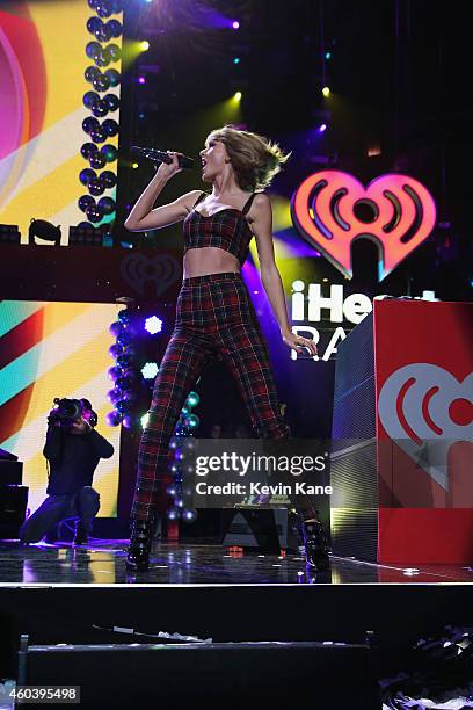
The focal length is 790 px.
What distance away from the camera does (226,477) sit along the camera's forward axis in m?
3.22

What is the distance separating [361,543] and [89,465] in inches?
119

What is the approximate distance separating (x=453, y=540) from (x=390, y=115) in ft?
27.2

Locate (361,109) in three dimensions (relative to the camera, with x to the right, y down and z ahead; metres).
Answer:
(1.68, -3.31, 10.66)

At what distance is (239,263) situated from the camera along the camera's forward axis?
8.96 feet

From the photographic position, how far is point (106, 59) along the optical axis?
905 cm

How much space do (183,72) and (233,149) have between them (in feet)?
27.0

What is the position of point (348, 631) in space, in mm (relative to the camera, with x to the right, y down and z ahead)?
(256, 633, 1808)

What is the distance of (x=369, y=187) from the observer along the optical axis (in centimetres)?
955

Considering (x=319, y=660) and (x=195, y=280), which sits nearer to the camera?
(x=319, y=660)

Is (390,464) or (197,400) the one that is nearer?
(390,464)

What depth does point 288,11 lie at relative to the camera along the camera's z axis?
1037 cm

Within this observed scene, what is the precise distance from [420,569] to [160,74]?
8796mm

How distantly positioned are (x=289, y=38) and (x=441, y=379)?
810 cm

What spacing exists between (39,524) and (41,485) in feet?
8.82

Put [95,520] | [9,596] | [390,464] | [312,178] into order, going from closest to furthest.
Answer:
[9,596]
[390,464]
[95,520]
[312,178]

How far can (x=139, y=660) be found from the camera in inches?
51.6

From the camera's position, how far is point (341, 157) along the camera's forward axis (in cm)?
1049

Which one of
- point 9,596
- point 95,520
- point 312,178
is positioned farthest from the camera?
point 312,178

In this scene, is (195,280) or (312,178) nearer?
(195,280)

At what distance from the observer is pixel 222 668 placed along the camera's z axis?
1.33 m

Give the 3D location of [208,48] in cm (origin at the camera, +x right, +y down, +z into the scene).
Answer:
(-38, -406, 1045)

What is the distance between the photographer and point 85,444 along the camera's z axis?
6168 millimetres
